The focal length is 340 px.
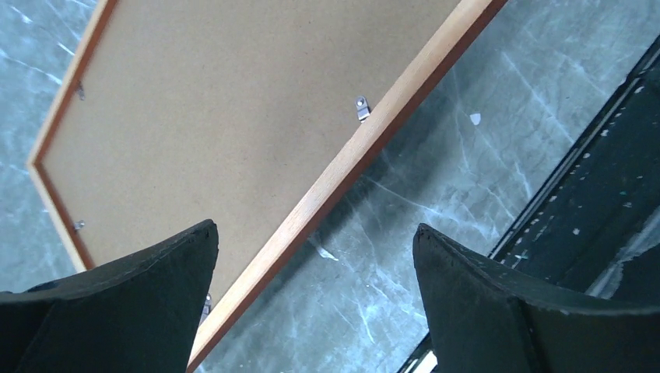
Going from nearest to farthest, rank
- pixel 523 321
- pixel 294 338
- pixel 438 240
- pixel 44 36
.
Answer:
1. pixel 523 321
2. pixel 438 240
3. pixel 294 338
4. pixel 44 36

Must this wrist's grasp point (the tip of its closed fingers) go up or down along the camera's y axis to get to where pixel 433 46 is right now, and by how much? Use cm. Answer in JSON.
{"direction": "up", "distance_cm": 9.7}

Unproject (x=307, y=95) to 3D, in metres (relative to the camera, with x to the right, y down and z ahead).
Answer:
(-0.015, -0.064, 0.233)

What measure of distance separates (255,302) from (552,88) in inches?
12.83

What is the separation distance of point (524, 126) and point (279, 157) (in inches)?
7.84

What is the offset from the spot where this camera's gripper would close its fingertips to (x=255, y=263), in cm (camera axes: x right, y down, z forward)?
(-4.3, 3.3, 7.4)

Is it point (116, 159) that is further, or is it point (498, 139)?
point (116, 159)

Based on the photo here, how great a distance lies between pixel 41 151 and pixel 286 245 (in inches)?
14.90

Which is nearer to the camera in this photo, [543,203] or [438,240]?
[438,240]

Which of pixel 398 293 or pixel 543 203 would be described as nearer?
pixel 543 203

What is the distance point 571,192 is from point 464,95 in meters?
0.11

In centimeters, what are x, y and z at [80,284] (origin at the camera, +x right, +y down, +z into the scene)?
(-5.9, 2.3, 7.9)

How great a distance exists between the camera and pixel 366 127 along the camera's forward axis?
20.2 centimetres

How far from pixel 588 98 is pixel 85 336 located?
33.2 cm

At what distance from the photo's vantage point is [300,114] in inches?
9.25

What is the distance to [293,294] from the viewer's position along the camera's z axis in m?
0.32

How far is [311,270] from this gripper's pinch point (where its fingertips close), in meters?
0.18

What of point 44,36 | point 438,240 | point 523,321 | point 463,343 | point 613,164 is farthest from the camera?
point 44,36

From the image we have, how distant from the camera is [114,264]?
0.09 metres

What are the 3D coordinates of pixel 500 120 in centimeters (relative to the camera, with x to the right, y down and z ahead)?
(14.2, -5.7, 27.6)

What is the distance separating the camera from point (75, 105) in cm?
37.5

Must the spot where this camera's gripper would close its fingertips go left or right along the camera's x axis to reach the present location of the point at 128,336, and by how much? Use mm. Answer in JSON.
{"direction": "left", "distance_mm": 44}

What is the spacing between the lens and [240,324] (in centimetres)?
33.9

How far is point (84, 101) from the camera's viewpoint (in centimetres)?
36.7

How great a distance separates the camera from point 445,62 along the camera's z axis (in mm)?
186

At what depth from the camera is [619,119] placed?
252mm

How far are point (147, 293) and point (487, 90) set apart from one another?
0.935ft
